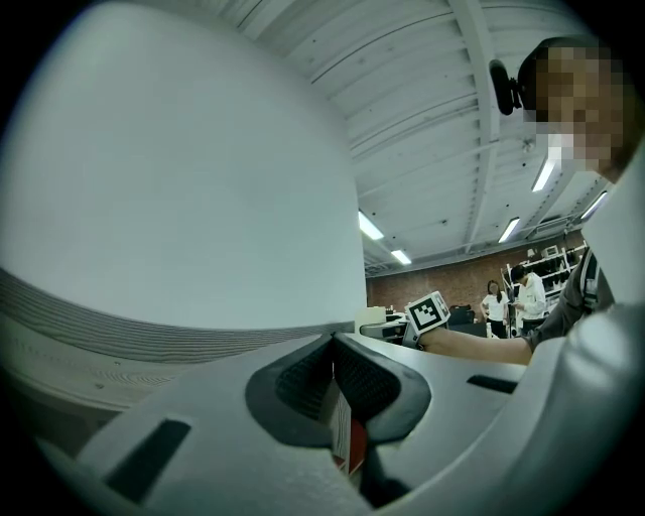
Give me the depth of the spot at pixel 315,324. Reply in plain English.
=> In this image, the depth of the spot at pixel 315,324 is roughly 39.8 cm.
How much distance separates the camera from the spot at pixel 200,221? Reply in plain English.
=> The spot at pixel 200,221 is at a depth of 22.9 cm.
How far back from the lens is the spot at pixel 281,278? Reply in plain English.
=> The range from the camera to the spot at pixel 281,278 is 34.8 cm.
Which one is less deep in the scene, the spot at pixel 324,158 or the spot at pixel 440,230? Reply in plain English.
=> Measured from the camera, the closer of the spot at pixel 324,158 and the spot at pixel 440,230 is the spot at pixel 324,158.
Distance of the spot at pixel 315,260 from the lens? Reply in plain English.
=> The distance from the camera to the spot at pixel 315,260 is 44.9 cm.
